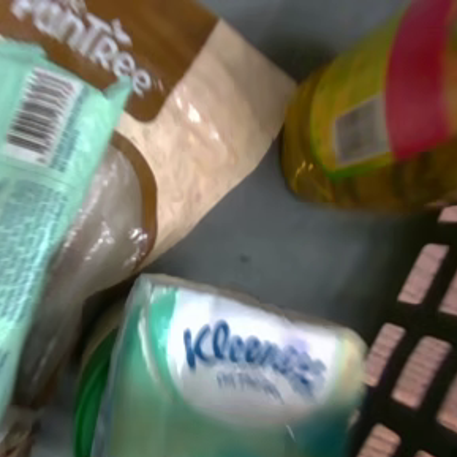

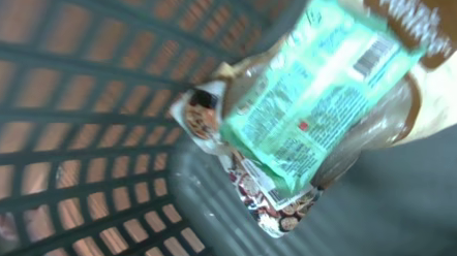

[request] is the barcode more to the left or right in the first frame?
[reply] left
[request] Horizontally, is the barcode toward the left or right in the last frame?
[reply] right
